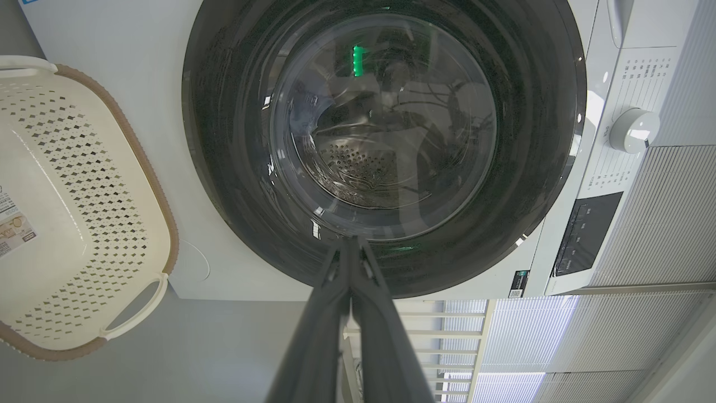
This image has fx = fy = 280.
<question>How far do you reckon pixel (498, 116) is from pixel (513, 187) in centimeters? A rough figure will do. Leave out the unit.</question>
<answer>9</answer>
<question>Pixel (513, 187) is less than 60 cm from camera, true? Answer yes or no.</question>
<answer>Yes.</answer>
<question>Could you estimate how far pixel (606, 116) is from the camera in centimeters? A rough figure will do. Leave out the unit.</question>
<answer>29</answer>
